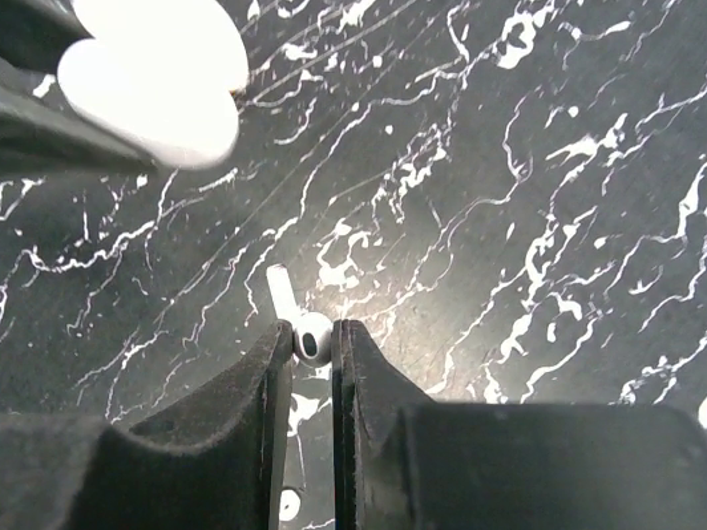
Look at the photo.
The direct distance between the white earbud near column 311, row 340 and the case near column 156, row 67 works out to 9 cm.
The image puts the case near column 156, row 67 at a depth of 14 cm.
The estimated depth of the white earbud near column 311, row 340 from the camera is 14 cm.
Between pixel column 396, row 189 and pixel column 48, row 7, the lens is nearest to pixel column 48, row 7.
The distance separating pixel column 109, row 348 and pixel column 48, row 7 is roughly 22 cm.
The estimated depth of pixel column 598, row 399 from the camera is 33 cm.
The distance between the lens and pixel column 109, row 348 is 31 cm.
